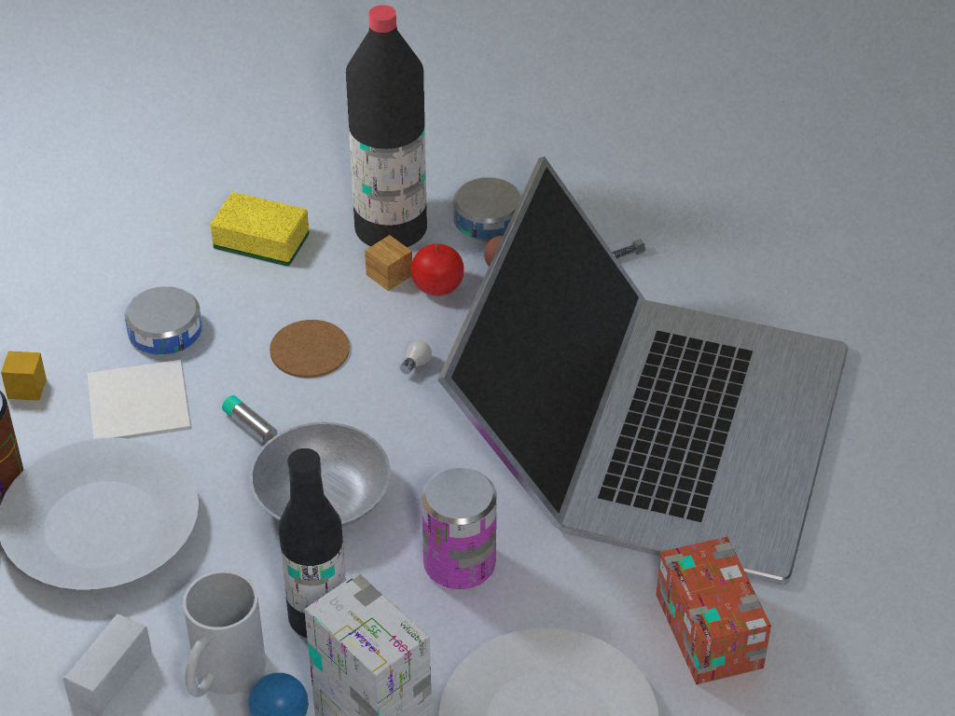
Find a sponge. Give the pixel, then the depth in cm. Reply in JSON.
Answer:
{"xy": [259, 228], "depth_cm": 228.6}

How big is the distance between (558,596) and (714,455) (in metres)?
0.249

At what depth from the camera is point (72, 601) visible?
1.945 metres

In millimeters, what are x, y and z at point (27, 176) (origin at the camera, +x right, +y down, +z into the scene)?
(-561, -226, 2415)

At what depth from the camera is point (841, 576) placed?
1.970 m

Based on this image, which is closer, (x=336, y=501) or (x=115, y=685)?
(x=115, y=685)

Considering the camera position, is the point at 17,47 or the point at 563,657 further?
the point at 17,47

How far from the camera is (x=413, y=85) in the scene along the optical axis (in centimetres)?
216.5

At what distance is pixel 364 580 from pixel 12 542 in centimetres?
43.3

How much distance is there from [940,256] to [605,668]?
2.441 ft

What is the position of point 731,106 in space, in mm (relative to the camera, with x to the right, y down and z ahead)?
(330, -327, 2517)

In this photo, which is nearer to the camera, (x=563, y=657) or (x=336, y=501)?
(x=563, y=657)

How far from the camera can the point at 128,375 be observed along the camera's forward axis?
216.6 cm

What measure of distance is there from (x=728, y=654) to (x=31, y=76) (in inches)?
50.11

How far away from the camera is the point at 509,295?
202.3 cm

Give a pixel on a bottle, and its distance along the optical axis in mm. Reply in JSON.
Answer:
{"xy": [387, 134], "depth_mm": 2195}

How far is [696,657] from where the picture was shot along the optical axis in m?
1.855

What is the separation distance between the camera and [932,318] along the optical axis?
2237 mm

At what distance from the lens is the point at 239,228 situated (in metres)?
2.286
